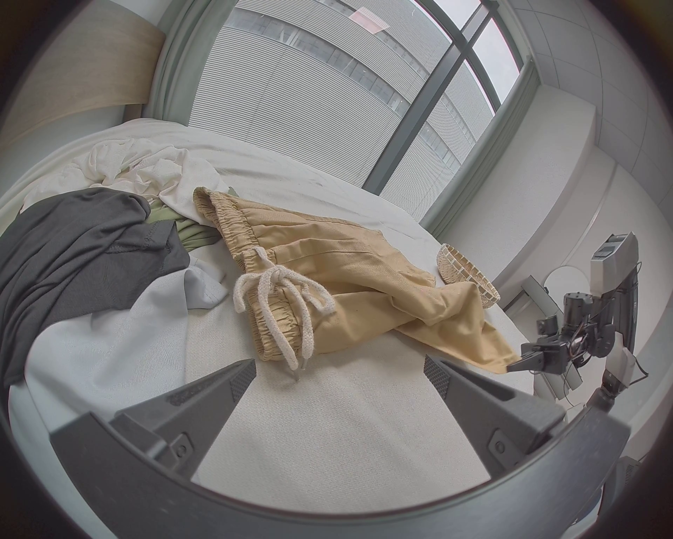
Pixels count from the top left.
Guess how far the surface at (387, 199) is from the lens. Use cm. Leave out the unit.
148.4
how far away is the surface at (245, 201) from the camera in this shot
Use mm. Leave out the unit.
206
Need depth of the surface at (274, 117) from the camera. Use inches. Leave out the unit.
33.5
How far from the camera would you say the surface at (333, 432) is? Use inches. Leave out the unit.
4.5
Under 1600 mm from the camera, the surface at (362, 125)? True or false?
True.
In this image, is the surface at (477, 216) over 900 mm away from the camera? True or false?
True.
